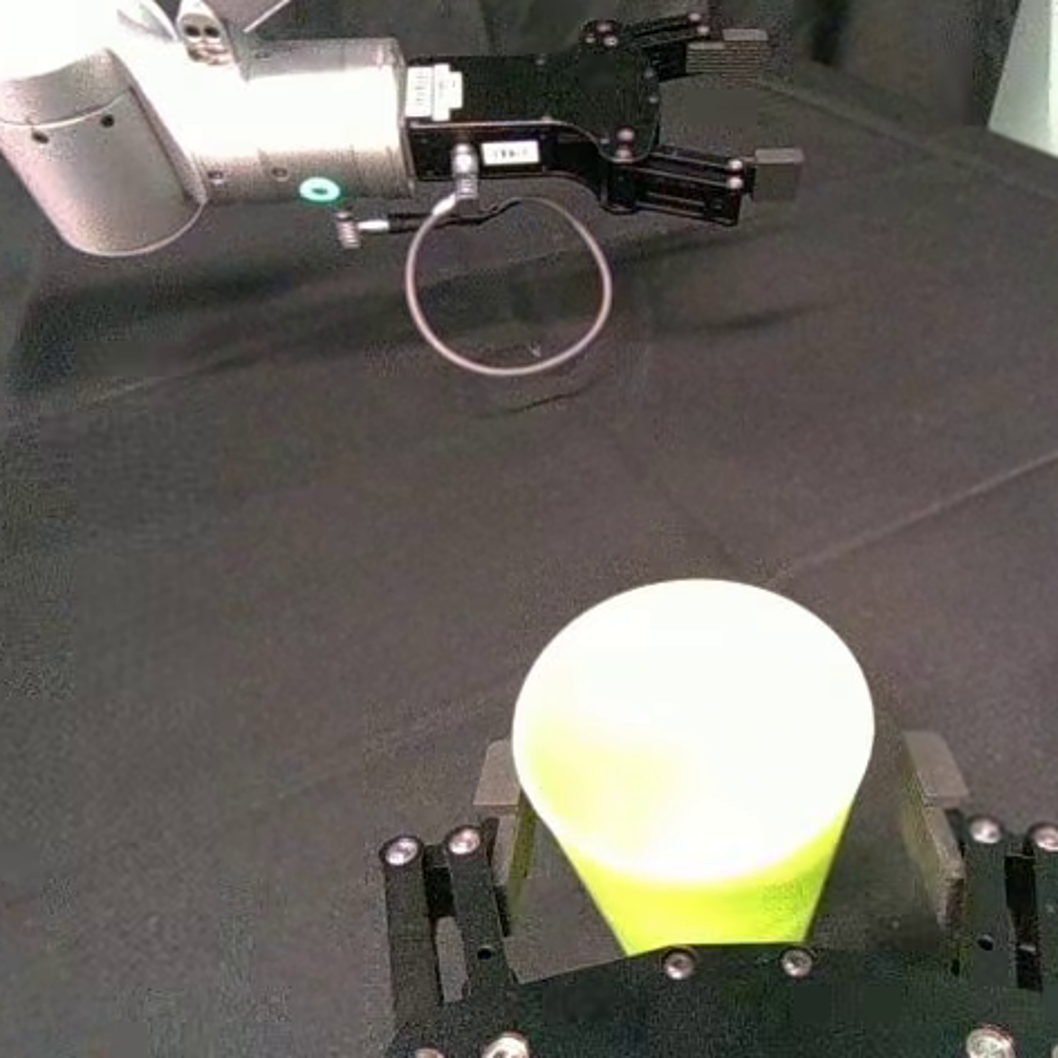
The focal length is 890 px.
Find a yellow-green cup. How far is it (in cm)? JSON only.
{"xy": [698, 716], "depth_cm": 18.8}
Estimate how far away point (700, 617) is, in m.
0.178
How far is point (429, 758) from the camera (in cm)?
25.2
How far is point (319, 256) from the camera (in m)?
0.516
